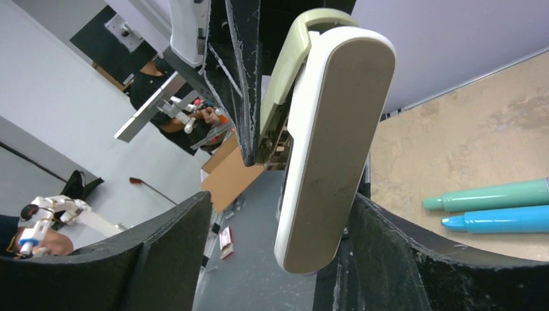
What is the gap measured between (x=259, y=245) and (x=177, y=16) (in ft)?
1.81

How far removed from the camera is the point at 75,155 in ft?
7.63

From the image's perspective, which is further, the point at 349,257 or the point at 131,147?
the point at 131,147

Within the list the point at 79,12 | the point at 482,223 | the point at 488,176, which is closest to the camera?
the point at 482,223

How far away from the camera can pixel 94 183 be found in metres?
2.31

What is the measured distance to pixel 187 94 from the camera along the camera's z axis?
4.375 feet

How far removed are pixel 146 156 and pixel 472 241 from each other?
2.79 metres

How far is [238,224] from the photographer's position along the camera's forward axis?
0.86 metres

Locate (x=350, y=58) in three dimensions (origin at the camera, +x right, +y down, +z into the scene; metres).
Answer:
(0.022, -0.028, 0.083)

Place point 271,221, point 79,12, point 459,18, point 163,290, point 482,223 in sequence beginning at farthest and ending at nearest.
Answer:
point 79,12, point 271,221, point 459,18, point 482,223, point 163,290

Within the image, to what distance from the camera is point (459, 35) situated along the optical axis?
61.1 cm

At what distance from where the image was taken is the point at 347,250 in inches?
21.72

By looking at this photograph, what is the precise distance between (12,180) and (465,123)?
103.72 inches

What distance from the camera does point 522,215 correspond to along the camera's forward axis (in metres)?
0.37

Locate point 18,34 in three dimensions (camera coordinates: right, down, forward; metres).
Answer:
(-2.012, -0.951, 2.283)

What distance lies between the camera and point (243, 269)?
71.3cm

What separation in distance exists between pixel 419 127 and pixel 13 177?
2.55 metres

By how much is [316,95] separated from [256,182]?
2.838 feet

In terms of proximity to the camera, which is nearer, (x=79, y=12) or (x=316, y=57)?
(x=316, y=57)

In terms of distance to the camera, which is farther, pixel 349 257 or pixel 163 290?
pixel 349 257

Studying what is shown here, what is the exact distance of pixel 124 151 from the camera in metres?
2.63

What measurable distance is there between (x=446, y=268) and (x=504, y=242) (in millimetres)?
447

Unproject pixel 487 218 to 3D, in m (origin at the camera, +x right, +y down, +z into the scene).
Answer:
(0.303, 0.090, 0.399)
